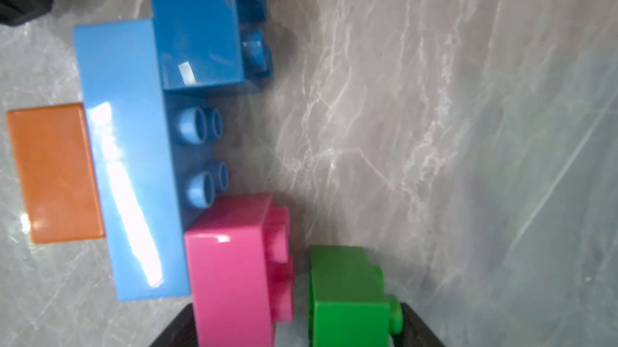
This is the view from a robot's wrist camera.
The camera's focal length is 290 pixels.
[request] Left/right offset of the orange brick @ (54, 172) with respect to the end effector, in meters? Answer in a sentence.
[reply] The arm's lateral step to align the jaws with the orange brick @ (54, 172) is 0.060m to the left.
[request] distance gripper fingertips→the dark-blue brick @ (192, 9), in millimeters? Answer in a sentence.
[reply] The Euclidean distance from the gripper fingertips to the dark-blue brick @ (192, 9) is 91mm.
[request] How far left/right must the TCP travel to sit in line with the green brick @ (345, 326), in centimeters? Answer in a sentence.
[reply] Compared with the fingertips, the green brick @ (345, 326) sits off to the side by 1.2cm to the right.
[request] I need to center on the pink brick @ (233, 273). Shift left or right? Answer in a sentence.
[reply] Relative to the end effector, the pink brick @ (233, 273) falls on the left.
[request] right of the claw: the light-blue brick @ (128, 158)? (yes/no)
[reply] No.
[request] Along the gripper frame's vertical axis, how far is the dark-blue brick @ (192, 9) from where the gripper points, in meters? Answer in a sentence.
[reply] The up/down offset of the dark-blue brick @ (192, 9) from the tool axis, in the tool frame, is 0.087m up.
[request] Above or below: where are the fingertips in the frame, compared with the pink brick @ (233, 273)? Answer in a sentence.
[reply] In the frame, the fingertips are below the pink brick @ (233, 273).
